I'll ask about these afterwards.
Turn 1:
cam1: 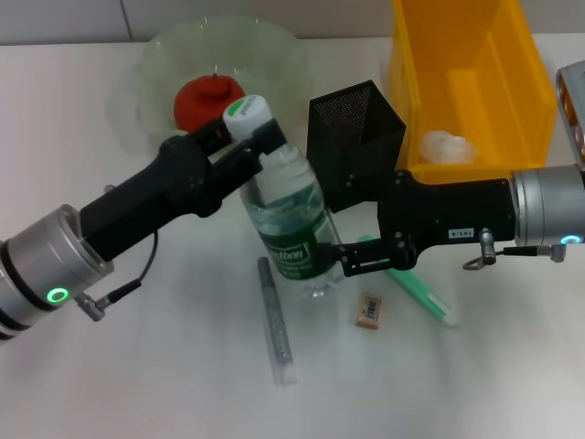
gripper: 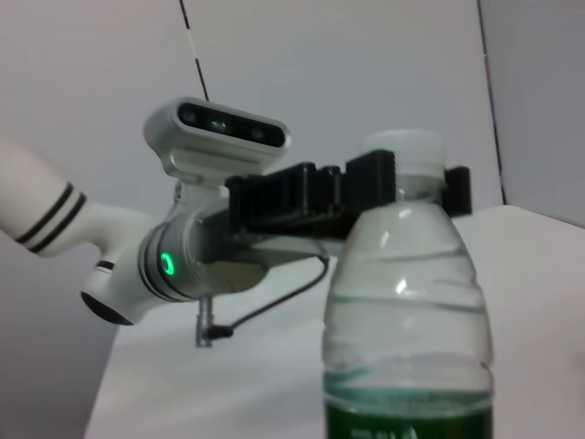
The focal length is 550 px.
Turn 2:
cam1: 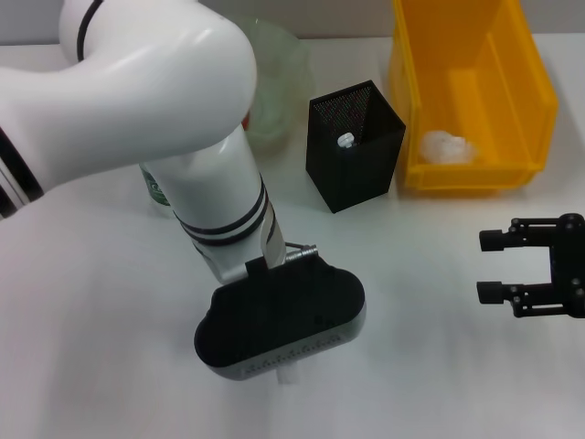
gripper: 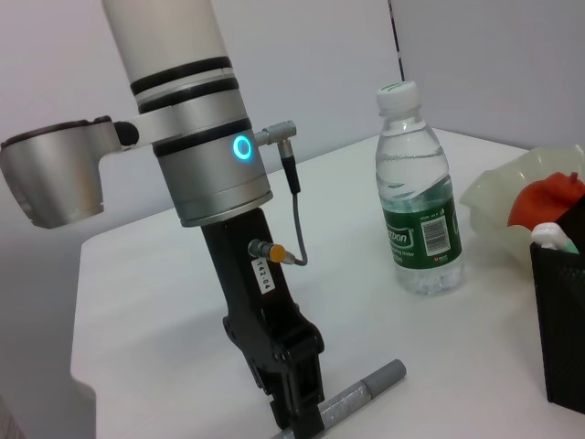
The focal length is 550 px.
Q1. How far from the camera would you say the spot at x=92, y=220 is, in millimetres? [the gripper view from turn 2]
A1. 907

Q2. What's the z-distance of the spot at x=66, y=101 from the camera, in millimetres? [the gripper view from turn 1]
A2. 763

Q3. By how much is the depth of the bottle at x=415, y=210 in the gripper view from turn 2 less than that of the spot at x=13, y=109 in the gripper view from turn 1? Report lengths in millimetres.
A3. 305

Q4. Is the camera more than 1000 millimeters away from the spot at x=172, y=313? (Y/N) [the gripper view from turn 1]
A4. N

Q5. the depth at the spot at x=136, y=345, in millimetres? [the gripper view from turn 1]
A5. 682

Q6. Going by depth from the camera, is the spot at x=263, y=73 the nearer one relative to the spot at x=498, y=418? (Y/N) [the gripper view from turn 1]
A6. N

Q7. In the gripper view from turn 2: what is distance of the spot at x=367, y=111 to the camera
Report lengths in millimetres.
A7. 994

